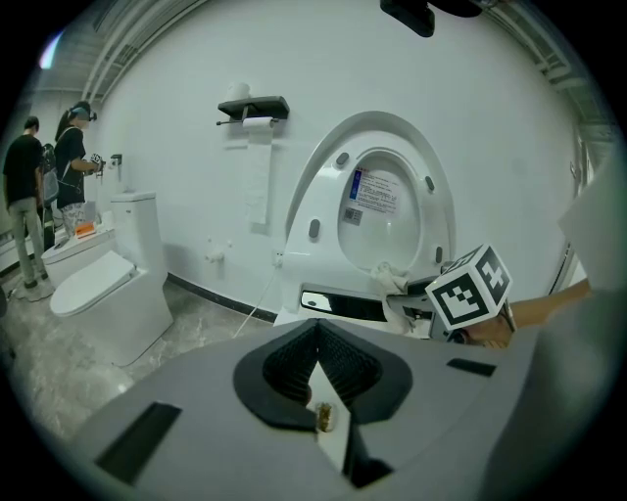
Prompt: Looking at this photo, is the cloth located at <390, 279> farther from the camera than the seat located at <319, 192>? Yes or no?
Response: No

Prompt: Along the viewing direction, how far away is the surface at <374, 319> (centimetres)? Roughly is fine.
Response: The depth is 32 cm.

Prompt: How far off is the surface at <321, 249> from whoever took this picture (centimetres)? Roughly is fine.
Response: Approximately 30 cm.

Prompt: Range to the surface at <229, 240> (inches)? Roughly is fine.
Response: That's 27 in.

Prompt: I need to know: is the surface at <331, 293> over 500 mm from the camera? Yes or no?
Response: No

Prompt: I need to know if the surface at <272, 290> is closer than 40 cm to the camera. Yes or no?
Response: No

